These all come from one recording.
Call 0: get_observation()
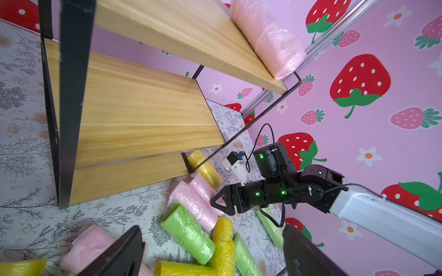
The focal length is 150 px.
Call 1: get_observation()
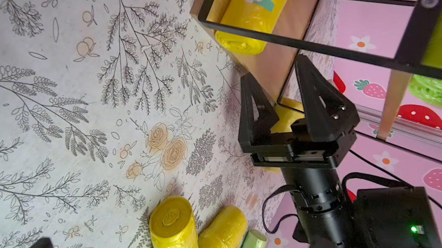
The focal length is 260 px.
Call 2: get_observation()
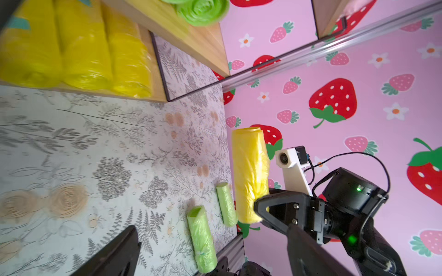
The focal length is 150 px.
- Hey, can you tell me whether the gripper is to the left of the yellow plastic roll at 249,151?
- Yes.
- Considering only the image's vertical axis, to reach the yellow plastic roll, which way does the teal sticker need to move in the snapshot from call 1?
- Down.
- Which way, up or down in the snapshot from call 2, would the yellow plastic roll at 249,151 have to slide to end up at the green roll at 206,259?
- Down.
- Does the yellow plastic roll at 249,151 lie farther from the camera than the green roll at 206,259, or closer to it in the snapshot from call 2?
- Closer.
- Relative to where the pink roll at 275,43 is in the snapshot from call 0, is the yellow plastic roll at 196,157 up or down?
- Down.
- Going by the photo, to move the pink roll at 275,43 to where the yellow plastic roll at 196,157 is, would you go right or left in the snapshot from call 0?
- Left.
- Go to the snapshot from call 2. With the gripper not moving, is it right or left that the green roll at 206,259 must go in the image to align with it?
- Right.
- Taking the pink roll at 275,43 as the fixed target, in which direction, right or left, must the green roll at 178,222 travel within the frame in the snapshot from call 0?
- Right.
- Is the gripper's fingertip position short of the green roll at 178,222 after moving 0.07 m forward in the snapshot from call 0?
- Yes.
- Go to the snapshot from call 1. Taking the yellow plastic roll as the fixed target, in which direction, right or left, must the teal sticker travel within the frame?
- Left.
